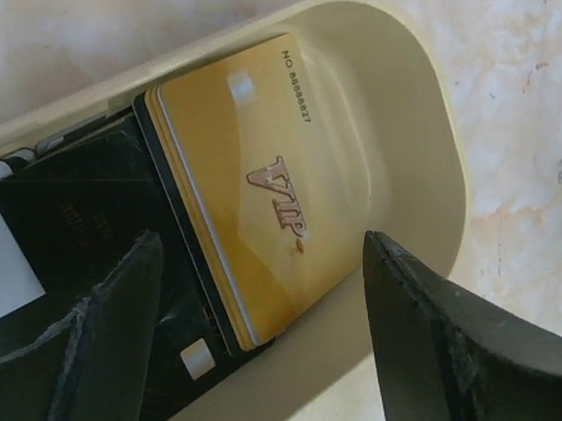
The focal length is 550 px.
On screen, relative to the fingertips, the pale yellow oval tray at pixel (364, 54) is higher.
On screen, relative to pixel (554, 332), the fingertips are higher.
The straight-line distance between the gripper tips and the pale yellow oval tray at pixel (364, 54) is 7cm.
